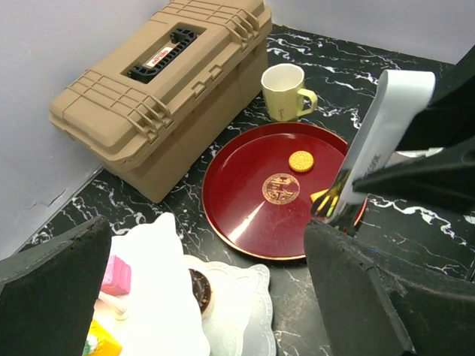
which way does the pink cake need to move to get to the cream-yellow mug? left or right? Right
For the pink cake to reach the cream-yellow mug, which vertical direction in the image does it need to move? Up
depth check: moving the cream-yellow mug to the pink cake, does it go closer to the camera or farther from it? Closer
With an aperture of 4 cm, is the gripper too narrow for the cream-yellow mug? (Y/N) Y
